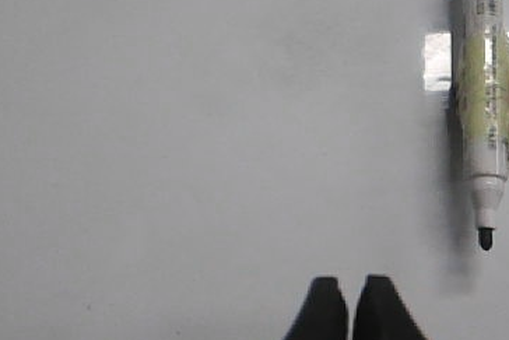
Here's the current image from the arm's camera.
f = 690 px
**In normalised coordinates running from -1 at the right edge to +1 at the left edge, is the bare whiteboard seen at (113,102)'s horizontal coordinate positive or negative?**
positive

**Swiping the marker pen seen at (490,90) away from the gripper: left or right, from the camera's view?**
right

